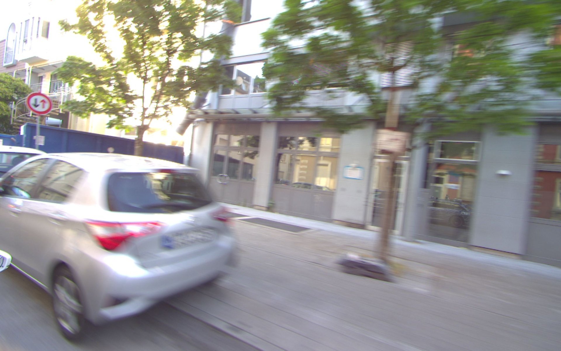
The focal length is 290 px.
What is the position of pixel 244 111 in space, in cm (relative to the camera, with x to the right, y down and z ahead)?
(-140, -257, 1078)

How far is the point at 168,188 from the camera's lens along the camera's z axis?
3215mm

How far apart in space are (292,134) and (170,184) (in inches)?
328

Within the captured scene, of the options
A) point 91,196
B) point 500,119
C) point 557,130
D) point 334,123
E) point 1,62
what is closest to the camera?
point 91,196

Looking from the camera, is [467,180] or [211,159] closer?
[467,180]

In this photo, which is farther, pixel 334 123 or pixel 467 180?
pixel 467 180

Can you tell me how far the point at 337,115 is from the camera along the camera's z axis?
5118 millimetres

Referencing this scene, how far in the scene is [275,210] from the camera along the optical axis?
11.4 m

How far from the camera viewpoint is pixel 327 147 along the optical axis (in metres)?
15.6

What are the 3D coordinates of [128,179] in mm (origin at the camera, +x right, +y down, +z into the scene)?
(-1420, -33, 2669)

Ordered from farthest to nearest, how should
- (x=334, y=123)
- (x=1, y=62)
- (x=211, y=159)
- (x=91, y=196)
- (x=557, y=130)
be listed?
1. (x=1, y=62)
2. (x=211, y=159)
3. (x=557, y=130)
4. (x=334, y=123)
5. (x=91, y=196)

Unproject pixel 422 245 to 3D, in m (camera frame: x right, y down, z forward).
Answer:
(3.86, 1.63, 7.88)

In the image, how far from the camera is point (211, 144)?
13.2m

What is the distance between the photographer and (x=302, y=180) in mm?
10862

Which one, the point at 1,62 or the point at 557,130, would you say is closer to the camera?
the point at 557,130

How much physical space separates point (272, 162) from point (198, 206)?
8510 mm

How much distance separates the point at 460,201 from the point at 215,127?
1029 cm

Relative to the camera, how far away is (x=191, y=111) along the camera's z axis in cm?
1073

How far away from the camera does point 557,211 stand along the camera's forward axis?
7.18m

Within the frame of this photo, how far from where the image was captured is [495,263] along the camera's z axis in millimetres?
6622

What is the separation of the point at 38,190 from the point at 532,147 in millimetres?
9925

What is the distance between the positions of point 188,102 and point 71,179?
9167 mm

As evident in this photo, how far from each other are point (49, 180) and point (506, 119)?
5.49 m
